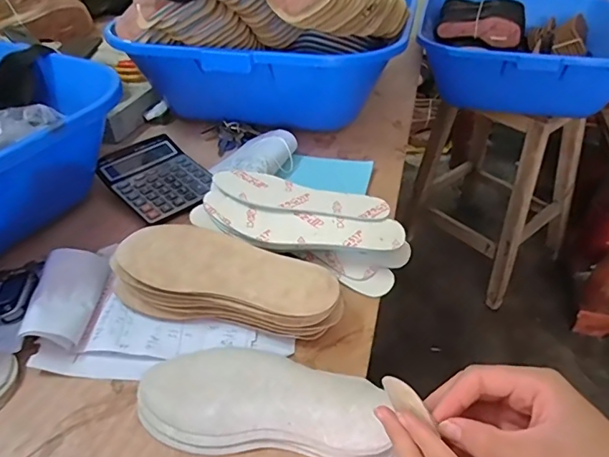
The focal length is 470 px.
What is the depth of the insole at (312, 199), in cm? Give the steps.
Edge pixels: (212, 182), (389, 214)
Physical size: about 22.4 cm
Size in pixels = sqrt((389 - 212)^2 + (214 - 182)^2) = 180 px
Distance = focal length * physical size / size in pixels = 470 * 22.4 / 180 = 58.5 cm
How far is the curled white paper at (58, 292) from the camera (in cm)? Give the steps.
Edge pixels: (84, 250), (49, 339)
Physical size: about 10.5 cm
Size in pixels = sqrt((84 - 49)^2 + (339 - 250)^2) = 96 px
Distance = focal length * physical size / size in pixels = 470 * 10.5 / 96 = 51.4 cm
